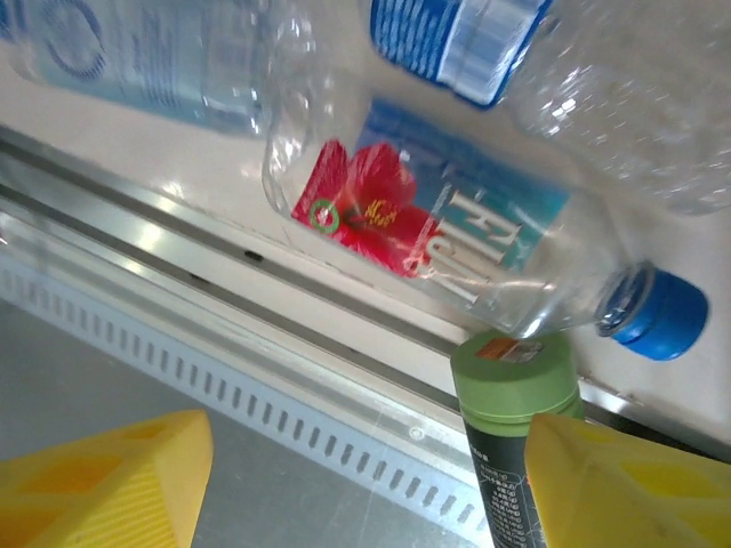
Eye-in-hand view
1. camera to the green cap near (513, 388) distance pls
around 16.8cm
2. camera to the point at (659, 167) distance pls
around 16.8cm
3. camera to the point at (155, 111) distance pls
around 16.8cm
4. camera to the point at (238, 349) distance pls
around 26.6cm
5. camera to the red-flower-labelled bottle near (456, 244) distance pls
around 14.8cm
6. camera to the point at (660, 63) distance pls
around 15.7cm
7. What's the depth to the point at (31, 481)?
around 6.5cm
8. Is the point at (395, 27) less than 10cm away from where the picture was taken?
no
